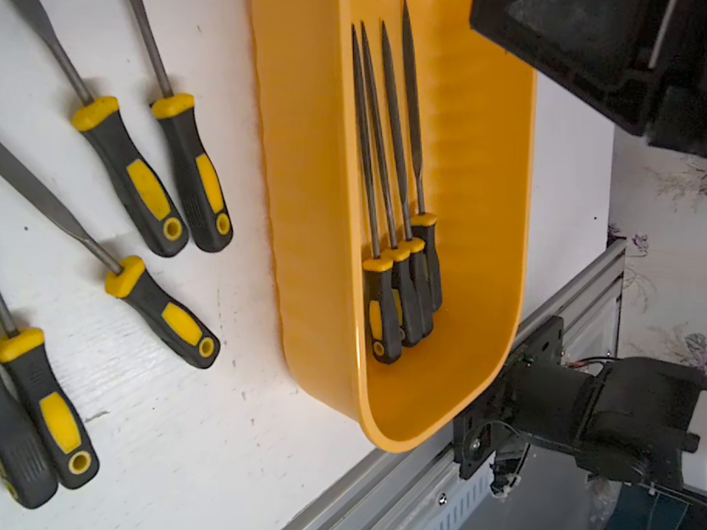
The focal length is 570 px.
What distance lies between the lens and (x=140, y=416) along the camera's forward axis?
23.8 centimetres

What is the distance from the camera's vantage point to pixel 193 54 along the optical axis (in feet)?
0.78

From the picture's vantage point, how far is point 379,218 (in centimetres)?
34.6

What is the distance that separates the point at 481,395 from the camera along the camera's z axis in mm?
473

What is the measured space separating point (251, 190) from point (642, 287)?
2.131 ft

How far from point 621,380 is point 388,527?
217mm

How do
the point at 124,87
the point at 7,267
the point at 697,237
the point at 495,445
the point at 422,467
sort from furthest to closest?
1. the point at 697,237
2. the point at 495,445
3. the point at 422,467
4. the point at 124,87
5. the point at 7,267

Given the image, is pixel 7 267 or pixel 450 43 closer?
pixel 7 267

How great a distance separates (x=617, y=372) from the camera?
0.47m

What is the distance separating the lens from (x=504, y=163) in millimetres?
356

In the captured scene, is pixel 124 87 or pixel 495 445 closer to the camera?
pixel 124 87

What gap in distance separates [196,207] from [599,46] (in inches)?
6.60

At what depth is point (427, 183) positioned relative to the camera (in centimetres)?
37.8

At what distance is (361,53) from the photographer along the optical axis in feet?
1.03

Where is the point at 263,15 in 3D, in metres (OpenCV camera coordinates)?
(-0.039, -0.098, 0.249)

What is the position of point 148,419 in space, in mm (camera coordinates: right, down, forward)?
(-91, 64, 241)

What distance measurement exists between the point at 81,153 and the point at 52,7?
0.149ft

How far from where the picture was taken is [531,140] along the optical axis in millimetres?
344

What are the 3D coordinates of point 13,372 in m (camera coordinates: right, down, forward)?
(-0.117, 0.035, 0.186)

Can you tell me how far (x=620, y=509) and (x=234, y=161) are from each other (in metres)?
0.84

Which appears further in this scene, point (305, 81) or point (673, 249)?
point (673, 249)

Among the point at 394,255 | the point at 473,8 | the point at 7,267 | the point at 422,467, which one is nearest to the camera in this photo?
the point at 7,267

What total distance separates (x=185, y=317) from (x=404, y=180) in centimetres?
17.1
